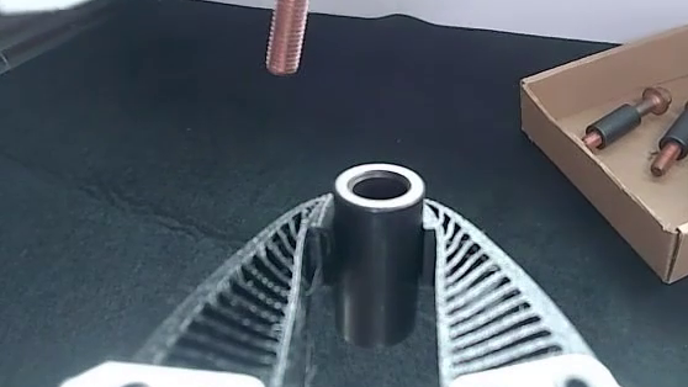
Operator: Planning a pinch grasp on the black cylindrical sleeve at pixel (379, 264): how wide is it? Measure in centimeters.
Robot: Approx. 2cm.
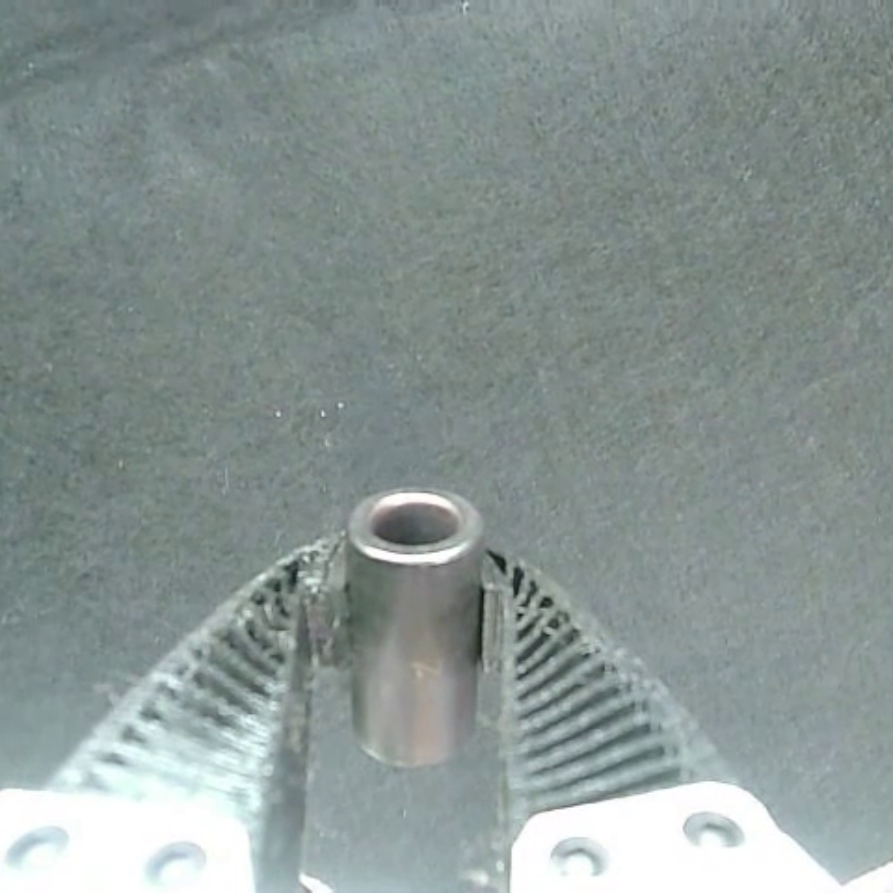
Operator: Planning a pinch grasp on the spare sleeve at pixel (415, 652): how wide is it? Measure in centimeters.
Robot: Approx. 2cm.
